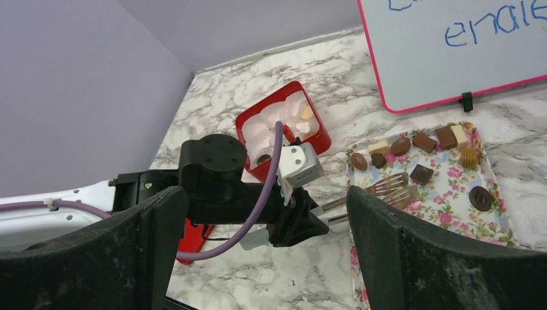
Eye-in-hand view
Question: If a perception system reported the dark round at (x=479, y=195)'s side relative to the gripper in the camera view with left and right swapped by a bug, which side would it report, right or left?
Answer: left

Question: From the camera's view, which way would the dark round have to be slid to move it toward the gripper, left or right?
Answer: left

Question: Pulling the floral tray at (x=445, y=209) to centre it in the picture: is the leading edge its left or right side?
Answer: left

